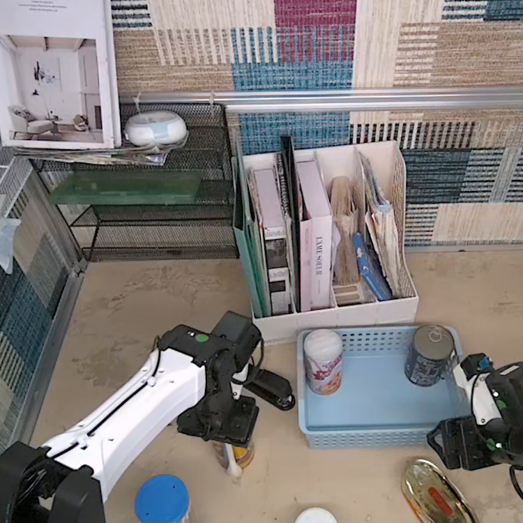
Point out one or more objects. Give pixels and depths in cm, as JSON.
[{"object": "pink book", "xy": [316, 284], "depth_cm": 104.7}, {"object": "green cutting mat", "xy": [160, 188], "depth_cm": 103.1}, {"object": "green folder", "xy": [245, 235], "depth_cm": 84.3}, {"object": "white round device", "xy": [152, 127], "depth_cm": 86.9}, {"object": "Inedia magazine", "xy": [53, 33], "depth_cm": 78.1}, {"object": "black wire shelf rack", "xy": [167, 194], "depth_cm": 95.7}]
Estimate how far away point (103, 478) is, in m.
0.458
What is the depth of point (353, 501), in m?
0.877
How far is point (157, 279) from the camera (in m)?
1.188
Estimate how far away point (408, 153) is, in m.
1.082
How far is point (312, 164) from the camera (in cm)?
101.4
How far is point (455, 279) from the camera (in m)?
1.190
